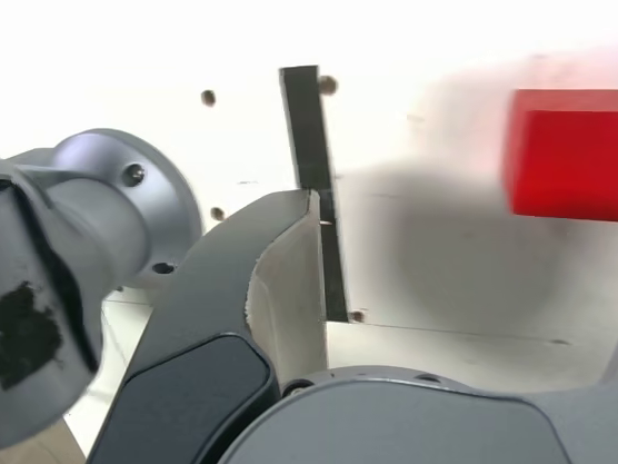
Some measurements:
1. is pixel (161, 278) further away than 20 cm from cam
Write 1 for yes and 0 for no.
1
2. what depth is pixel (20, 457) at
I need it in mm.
2476 mm
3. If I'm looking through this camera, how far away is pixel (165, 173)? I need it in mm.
246 mm
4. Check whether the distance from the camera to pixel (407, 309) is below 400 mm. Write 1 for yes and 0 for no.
1
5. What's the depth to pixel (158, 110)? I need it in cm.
23.9 cm
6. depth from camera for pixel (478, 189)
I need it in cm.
20.9 cm
